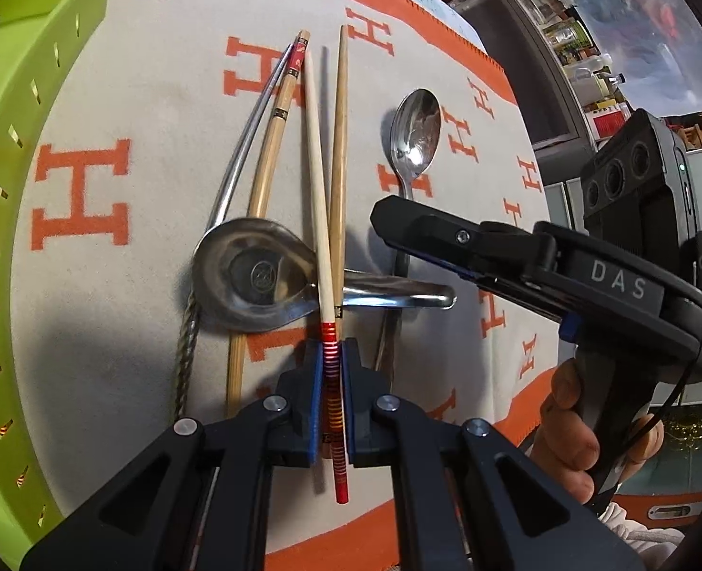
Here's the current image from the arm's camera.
Input: does the surface at (179, 354) exceed 2.2 inches in distance from the camera
Reply YES or NO.
Output: YES
Input: does the surface at (460, 244) exceed 7 inches in distance from the camera
Reply YES or NO.
Output: NO
Input: does the surface at (328, 340) exceed 9 inches in distance from the camera
Reply YES or NO.
Output: NO
Input: does the surface at (235, 190) exceed 2 inches in distance from the camera
Reply YES or NO.
Output: YES
Input: does the surface at (335, 292) exceed 7 inches in distance from the camera
Reply YES or NO.
Output: NO
